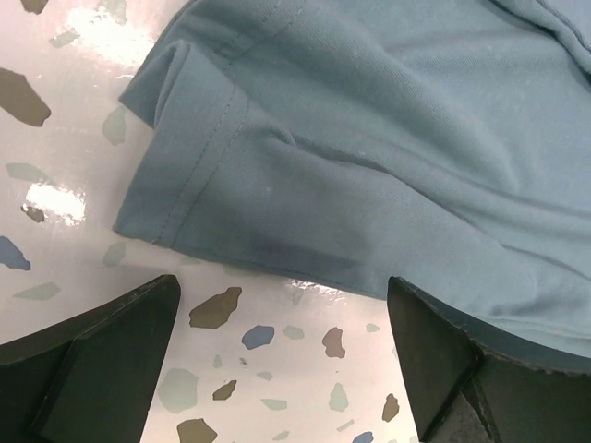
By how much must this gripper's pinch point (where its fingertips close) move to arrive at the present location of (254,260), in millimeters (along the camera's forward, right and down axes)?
(9, -12, -9)

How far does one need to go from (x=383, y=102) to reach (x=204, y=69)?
0.077 m

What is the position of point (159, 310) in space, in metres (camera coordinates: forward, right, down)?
(0.127, -0.050, 0.031)

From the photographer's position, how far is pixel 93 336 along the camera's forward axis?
86 millimetres

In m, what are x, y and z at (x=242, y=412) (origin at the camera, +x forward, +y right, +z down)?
(0.177, -0.029, 0.093)

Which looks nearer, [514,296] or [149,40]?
[149,40]

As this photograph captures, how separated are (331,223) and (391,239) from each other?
33 millimetres

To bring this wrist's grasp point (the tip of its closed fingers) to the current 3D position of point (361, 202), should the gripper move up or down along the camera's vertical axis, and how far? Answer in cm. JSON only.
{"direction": "up", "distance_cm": 3.4}

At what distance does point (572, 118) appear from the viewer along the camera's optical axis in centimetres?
19.3

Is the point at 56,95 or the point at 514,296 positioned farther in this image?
the point at 514,296

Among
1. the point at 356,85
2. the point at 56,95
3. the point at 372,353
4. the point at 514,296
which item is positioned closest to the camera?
the point at 56,95

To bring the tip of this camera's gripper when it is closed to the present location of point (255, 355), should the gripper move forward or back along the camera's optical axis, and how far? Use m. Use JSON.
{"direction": "forward", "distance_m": 0.023}

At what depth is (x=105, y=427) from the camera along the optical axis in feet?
0.302

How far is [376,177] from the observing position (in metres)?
0.161

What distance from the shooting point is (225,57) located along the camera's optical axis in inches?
5.06

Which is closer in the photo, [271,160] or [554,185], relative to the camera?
[271,160]

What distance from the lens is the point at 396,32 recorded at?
6.00 inches

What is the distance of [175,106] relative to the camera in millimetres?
119

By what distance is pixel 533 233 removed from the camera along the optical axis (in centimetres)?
20.6

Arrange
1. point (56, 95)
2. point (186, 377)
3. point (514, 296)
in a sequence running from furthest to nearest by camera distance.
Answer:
point (514, 296)
point (186, 377)
point (56, 95)

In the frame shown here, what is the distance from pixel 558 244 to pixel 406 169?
0.395 ft

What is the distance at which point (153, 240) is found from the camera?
14.1 cm

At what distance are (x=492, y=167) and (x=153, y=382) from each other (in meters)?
0.183

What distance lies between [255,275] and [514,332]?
0.170 m

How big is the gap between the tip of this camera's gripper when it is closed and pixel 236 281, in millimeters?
23

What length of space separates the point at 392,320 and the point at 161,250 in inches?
3.80

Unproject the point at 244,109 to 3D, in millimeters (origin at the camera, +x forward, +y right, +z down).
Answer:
(130, -21, -42)
